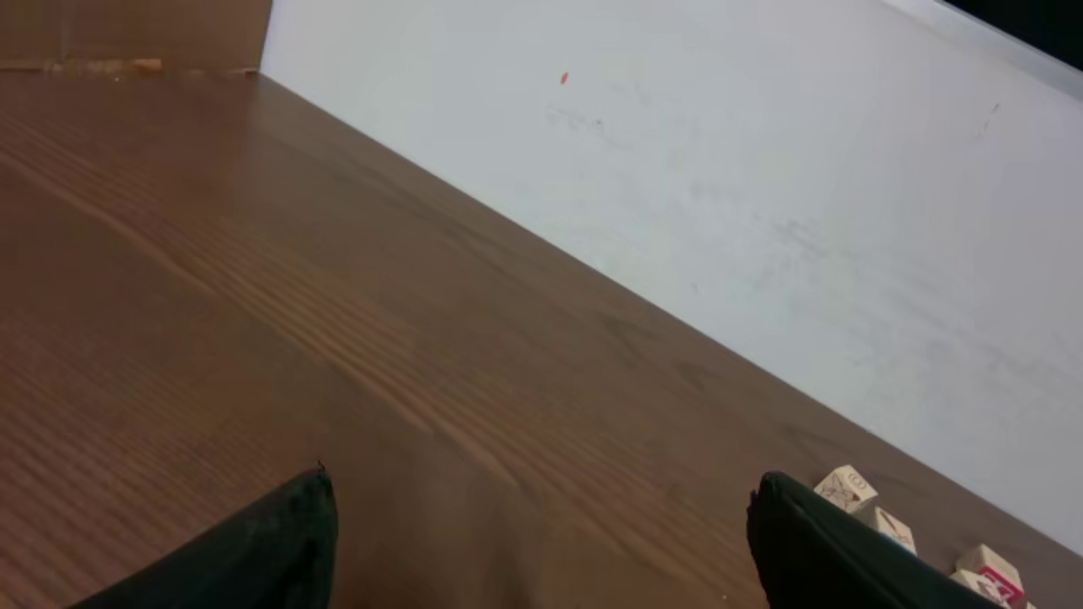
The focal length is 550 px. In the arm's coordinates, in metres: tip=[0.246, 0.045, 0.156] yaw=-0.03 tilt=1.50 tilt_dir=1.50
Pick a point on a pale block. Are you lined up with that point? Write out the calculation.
Pale block: at (843, 488)
Where the gripper would land if lowered straight down: below the image
Offset right in the image ~ 0.334 m
Offset up in the image ~ 0.236 m
Image right, in the arm's axes = (cos(yaw), sin(yaw)) = (cos(-0.03), sin(-0.03)) = (1.000, -0.030)
Image up, in the arm's axes = (-sin(yaw), cos(yaw)) = (0.030, 1.000)
Move = offset right * image right + offset up * image up = 0.334 * (1.000, -0.030) + 0.236 * (0.030, 1.000) = (0.341, 0.226) m
New position = tip + move = (0.246, 0.045) + (0.341, 0.226) = (0.587, 0.271) m
Length of the move = sqrt(0.341**2 + 0.226**2) = 0.409 m
Lined up (within 0.02 m)? 0.409 >= 0.02, so no
